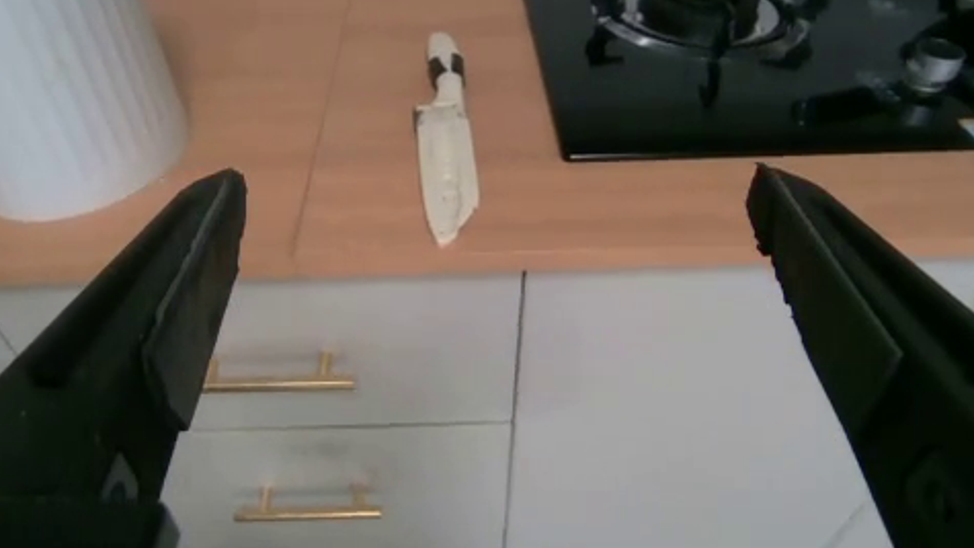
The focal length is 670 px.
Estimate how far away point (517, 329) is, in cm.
50.5
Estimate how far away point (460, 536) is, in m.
0.776
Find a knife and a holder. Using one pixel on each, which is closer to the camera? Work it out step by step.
Knife: pixel (443, 161), depth: about 48.1 cm
Holder: pixel (11, 35), depth: about 37.6 cm
Depths: 37.6 < 48.1
Closer to the camera: holder
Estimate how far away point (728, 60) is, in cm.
60.0
